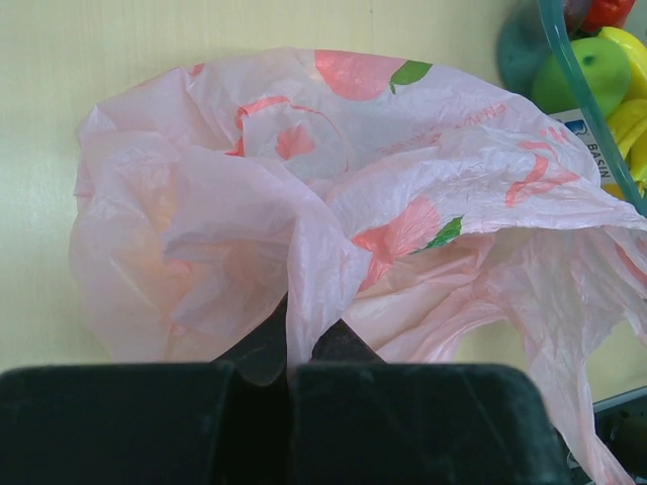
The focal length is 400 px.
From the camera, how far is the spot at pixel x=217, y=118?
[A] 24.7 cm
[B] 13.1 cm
A
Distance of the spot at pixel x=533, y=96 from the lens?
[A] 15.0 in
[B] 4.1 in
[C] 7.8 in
A
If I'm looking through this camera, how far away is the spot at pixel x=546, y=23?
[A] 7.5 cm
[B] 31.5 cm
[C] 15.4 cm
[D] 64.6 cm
B
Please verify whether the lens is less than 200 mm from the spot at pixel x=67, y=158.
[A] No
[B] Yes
A
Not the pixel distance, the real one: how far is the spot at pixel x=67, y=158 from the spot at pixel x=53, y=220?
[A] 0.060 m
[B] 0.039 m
B
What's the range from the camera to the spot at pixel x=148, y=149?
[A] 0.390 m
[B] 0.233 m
B
